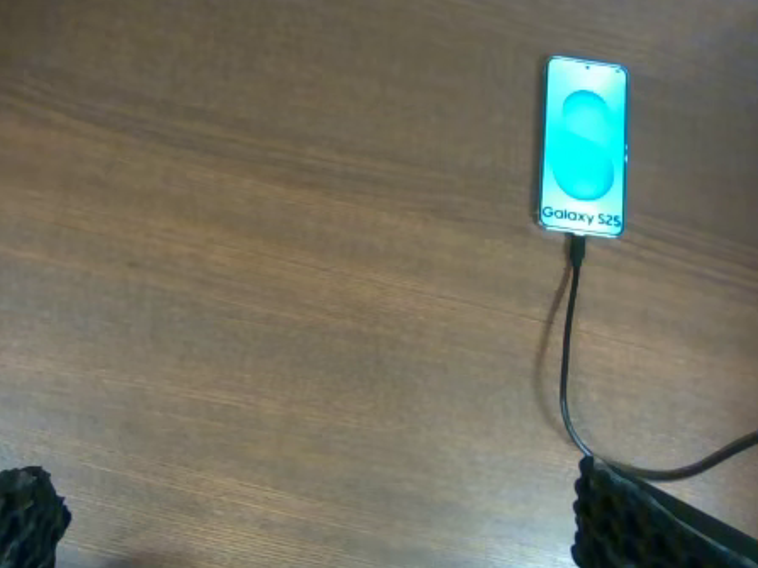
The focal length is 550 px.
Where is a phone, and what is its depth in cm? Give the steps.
Pixel: (584, 158)
Edges: (543, 144), (626, 149)
Size in pixels = sqrt((626 - 543)^2 + (149 - 144)^2) = 83 px
Physical size ≈ 7.0 cm
Distance = focal length * physical size / size in pixels = 550 * 7.0 / 83 = 46.4 cm
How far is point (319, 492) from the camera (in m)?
0.389
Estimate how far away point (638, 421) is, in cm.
42.0
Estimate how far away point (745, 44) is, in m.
0.479
